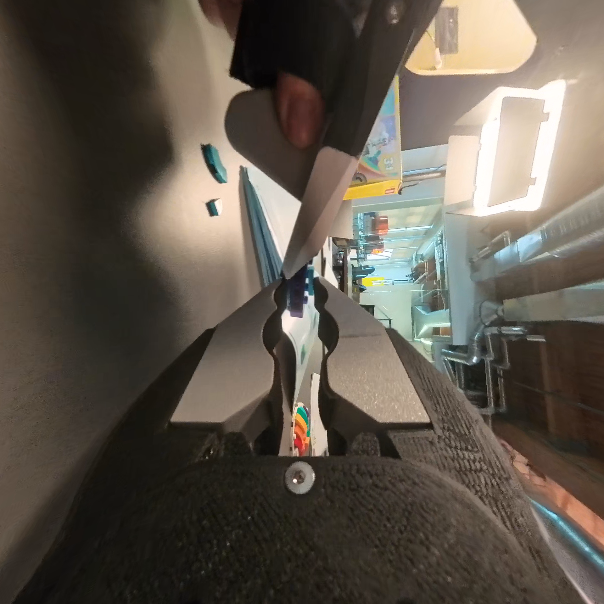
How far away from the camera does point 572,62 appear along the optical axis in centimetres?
11.1

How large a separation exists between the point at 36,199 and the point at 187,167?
0.071 metres

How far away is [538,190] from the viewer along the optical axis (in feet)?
1.558

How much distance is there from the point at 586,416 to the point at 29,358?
4800 mm

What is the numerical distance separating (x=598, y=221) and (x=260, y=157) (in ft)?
10.513

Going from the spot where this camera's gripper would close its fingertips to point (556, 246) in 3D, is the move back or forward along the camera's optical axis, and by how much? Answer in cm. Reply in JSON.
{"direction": "forward", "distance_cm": 239.1}

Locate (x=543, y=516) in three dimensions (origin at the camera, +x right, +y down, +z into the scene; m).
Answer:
(2.531, 2.248, 2.657)

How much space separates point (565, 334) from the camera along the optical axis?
324.7 centimetres

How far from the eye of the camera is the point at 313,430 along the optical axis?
1.230ft

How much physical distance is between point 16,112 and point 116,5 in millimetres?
64

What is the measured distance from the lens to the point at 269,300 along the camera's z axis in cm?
11.2

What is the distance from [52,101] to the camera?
70 millimetres

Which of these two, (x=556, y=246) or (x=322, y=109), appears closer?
(x=322, y=109)

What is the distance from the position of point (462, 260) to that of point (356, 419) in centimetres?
562.0

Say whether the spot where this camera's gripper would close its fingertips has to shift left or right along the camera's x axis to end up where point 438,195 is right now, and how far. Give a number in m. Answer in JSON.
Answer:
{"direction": "right", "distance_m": 2.590}

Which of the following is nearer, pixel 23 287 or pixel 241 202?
pixel 23 287

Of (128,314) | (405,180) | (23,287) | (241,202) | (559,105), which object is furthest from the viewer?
(405,180)

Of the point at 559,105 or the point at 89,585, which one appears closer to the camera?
the point at 89,585

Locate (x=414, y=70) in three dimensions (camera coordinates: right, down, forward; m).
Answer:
(0.189, -0.390, 0.426)

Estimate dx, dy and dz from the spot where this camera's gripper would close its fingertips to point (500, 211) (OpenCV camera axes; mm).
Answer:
(406, -172, 364)

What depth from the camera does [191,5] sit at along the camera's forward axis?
0.427 feet

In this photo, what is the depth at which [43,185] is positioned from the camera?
0.068 meters

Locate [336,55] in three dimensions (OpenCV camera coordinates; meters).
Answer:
(0.012, -0.082, 0.084)

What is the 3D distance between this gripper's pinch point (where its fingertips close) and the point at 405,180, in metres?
0.761

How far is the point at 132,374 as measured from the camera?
92 mm

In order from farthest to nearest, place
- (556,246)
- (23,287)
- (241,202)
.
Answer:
(556,246)
(241,202)
(23,287)
